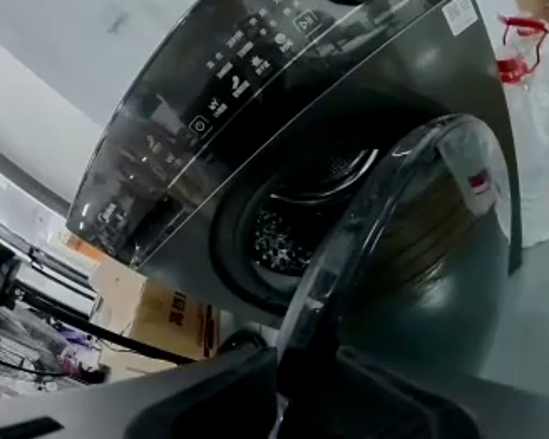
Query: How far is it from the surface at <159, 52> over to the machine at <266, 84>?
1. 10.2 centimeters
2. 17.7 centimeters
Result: 1
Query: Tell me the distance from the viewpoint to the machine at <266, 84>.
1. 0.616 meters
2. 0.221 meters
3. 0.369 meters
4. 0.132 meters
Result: 2
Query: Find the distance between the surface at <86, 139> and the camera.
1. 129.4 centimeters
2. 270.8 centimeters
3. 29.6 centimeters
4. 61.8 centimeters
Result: 1
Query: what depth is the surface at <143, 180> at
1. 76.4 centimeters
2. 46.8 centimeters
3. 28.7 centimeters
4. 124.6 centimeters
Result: 3
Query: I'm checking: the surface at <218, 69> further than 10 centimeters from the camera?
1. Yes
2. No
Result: 1
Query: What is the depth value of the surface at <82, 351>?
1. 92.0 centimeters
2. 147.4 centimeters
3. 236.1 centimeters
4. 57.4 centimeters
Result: 3
